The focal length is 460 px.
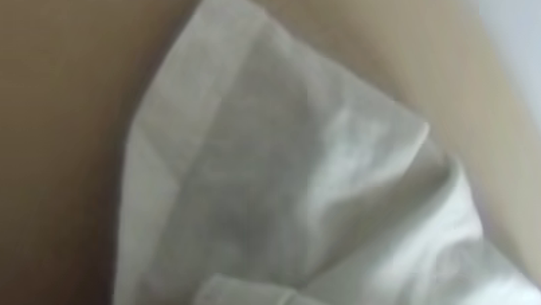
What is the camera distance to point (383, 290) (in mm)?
145

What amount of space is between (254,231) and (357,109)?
0.053 metres

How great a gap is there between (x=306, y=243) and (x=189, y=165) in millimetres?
40

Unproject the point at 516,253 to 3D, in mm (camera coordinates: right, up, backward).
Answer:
(182, -68, -300)

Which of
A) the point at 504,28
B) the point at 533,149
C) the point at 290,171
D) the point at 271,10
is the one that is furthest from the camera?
the point at 504,28

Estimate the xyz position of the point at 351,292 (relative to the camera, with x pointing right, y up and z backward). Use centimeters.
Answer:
(2.5, -4.2, -13.5)

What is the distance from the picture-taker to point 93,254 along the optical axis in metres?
0.121

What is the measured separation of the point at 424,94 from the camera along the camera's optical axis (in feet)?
0.780

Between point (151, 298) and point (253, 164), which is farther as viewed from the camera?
point (253, 164)

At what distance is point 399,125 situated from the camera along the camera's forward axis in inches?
6.04

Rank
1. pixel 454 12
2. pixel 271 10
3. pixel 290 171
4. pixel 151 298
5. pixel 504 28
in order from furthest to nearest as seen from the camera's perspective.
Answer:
1. pixel 504 28
2. pixel 454 12
3. pixel 271 10
4. pixel 290 171
5. pixel 151 298

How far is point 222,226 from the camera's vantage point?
0.126 meters

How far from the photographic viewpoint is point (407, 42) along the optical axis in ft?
0.770

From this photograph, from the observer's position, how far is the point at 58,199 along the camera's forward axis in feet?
0.383

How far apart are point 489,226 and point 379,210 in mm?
167

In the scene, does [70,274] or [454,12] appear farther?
[454,12]

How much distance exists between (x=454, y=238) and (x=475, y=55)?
0.162 metres

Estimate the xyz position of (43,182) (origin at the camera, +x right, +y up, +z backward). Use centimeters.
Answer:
(-6.1, -0.7, -11.5)

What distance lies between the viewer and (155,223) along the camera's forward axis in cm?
12.4

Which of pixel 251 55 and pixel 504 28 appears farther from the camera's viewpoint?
pixel 504 28

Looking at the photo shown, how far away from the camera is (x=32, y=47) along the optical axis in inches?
4.62

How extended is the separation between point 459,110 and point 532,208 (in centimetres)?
13.8
